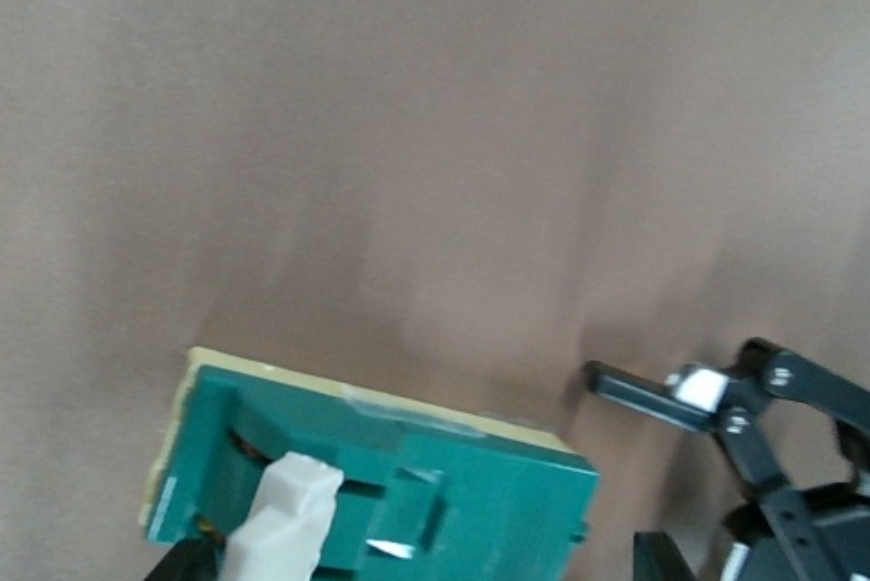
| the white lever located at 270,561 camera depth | 0.127 m. |
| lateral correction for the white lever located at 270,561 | 0.026 m left. |
